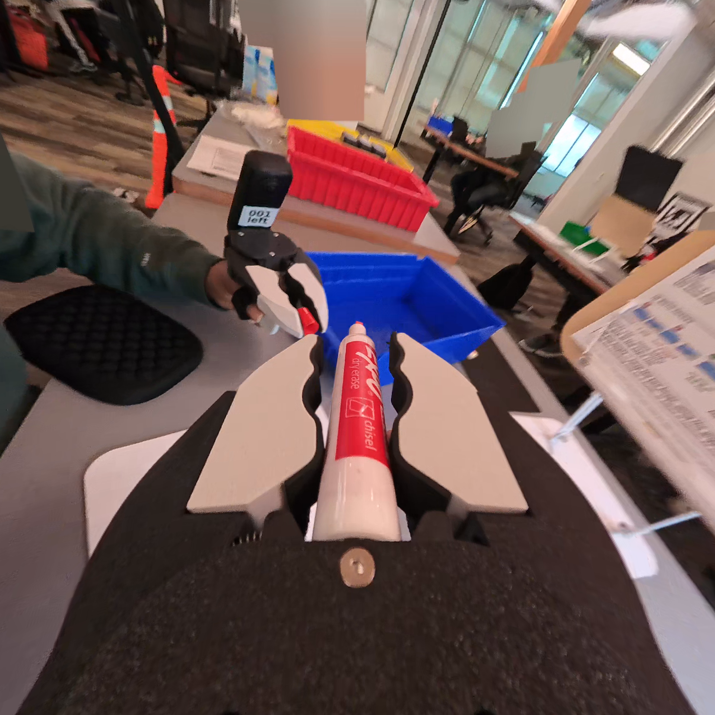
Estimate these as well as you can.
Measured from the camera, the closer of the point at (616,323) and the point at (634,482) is the point at (616,323).
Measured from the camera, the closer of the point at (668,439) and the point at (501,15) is the point at (668,439).
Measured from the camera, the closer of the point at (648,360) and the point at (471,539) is the point at (471,539).
